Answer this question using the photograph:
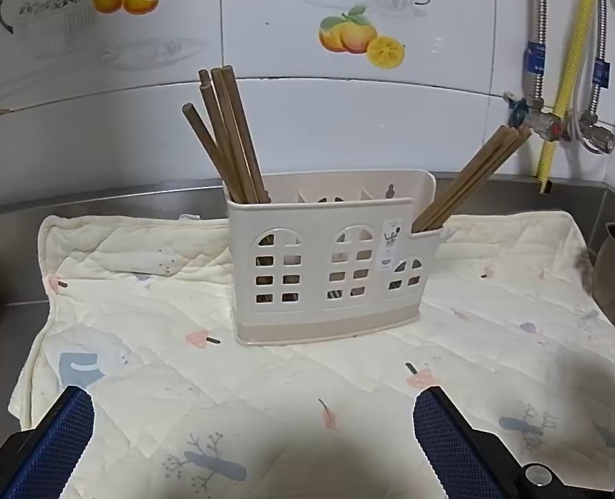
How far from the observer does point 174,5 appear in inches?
12.59

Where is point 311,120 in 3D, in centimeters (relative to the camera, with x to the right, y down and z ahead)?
(0.7, -13.9, 41.7)

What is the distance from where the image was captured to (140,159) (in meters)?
0.387

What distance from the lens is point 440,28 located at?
1.295 feet

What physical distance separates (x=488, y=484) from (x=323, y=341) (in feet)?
0.999

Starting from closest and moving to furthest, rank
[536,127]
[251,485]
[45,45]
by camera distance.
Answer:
[251,485], [45,45], [536,127]

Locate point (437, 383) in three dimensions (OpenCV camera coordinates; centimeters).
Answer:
(11.7, 11.5, 32.6)

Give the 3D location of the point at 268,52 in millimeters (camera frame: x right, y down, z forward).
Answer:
(-34, -201, 370)

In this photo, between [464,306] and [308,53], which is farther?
[464,306]

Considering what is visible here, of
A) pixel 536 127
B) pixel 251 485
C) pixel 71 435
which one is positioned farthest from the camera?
pixel 536 127

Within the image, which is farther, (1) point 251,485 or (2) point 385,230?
(2) point 385,230

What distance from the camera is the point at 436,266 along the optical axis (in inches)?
19.02

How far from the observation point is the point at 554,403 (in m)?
0.302

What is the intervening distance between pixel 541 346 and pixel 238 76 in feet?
1.391

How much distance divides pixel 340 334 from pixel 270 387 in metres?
0.092

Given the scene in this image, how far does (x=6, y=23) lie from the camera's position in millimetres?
268

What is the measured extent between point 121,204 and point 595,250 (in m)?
0.756

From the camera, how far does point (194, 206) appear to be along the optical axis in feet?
1.298

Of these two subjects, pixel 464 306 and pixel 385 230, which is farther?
pixel 464 306

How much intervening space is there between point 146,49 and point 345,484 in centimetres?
41.4

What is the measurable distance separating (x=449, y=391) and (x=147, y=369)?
264 mm

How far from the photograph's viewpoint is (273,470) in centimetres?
24.6

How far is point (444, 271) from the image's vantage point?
0.481 metres
